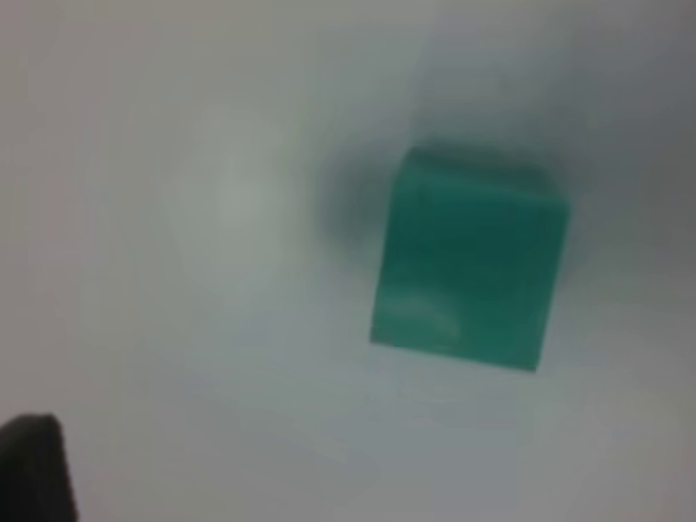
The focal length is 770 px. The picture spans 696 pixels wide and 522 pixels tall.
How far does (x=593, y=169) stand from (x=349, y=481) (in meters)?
0.108

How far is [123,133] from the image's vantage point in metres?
0.206

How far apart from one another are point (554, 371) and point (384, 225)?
0.061 metres

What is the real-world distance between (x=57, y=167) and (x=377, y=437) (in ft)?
0.374

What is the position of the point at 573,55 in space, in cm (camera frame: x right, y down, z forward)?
(5.6, -5.2, 19.3)

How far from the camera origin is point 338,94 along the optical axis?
0.662 feet

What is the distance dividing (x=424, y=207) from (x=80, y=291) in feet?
0.343

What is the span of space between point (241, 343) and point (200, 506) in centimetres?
5.2

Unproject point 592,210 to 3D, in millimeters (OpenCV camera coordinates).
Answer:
(64, -13, 201)

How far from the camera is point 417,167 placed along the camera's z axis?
179 millimetres

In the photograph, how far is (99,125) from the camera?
20.6cm

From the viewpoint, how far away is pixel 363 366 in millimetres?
213

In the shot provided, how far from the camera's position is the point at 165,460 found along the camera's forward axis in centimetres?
22.5

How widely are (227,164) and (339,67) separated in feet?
0.128

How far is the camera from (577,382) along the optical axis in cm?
20.9

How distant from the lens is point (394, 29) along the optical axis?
7.73 inches

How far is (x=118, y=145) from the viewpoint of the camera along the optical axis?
207 mm

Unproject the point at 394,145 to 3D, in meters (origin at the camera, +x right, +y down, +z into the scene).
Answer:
(0.012, -0.030, 0.203)
